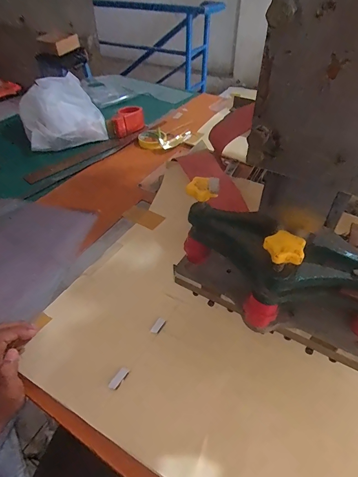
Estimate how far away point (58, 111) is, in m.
0.84
